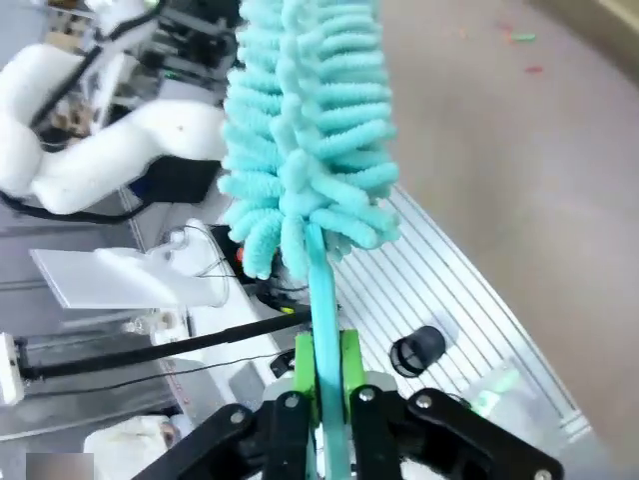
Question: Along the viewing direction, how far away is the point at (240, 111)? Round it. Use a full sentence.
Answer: From the lens, the point at (240, 111) is about 5 inches away.

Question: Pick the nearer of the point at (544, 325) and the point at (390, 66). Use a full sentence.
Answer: Of the point at (544, 325) and the point at (390, 66), the one in front from the camera's view is the point at (544, 325).

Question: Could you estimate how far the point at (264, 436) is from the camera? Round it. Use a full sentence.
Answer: In camera coordinates, the point at (264, 436) has a depth of 4 inches.

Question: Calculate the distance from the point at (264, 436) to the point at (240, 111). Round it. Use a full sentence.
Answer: A straight line from the point at (264, 436) to the point at (240, 111) would be 5 inches long.

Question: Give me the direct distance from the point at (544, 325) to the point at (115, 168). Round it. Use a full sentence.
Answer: The point at (115, 168) lies at a distance from the point at (544, 325) of about 28 inches.

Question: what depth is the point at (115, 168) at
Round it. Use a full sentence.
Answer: The z-distance from the camera to the point at (115, 168) is 22 inches.

